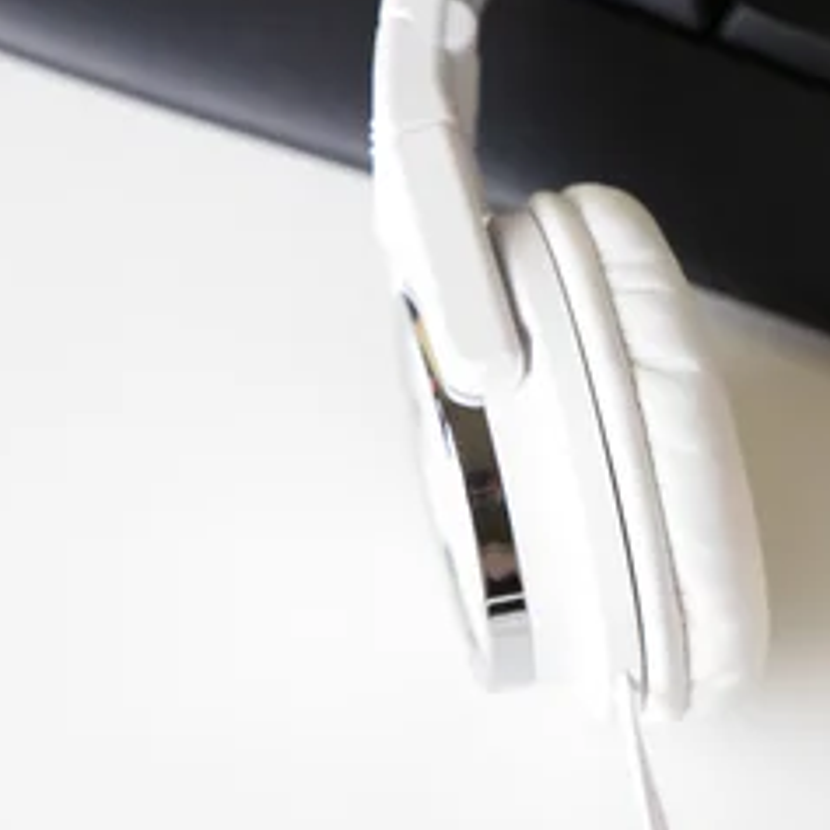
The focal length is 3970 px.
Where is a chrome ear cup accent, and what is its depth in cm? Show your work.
Pixel: (471, 516)
Edge pixels: (411, 302), (520, 688)
Size in the image = √((520 − 411)² + (688 − 302)²) = 401 px
Real size ≈ 5.1 cm
Depth = focal length × real size / size in the image = 3970 × 5.1 / 401 = 50.5 cm
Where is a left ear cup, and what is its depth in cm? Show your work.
Pixel: (663, 446)
Edge pixels: (600, 187), (719, 691)
Size in the image = √((719 − 600)² + (691 − 187)²) = 518 px
Real size ≈ 6.7 cm
Depth = focal length × real size / size in the image = 3970 × 6.7 / 518 = 51.3 cm
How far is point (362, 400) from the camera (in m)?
0.568
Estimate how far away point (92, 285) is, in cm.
57.2
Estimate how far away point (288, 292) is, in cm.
57.5
